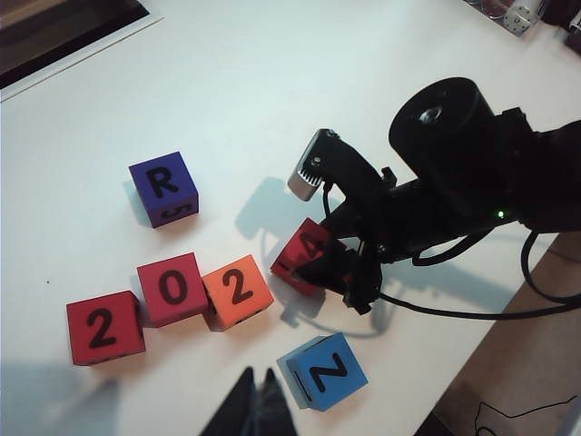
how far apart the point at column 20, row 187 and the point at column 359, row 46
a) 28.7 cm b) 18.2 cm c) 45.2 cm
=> c) 45.2 cm
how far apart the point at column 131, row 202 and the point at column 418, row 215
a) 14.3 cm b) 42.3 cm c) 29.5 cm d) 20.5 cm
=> c) 29.5 cm
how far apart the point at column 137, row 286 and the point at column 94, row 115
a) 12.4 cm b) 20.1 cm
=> b) 20.1 cm
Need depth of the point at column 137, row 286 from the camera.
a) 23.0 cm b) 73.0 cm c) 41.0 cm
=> c) 41.0 cm
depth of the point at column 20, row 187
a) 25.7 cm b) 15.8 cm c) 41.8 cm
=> c) 41.8 cm
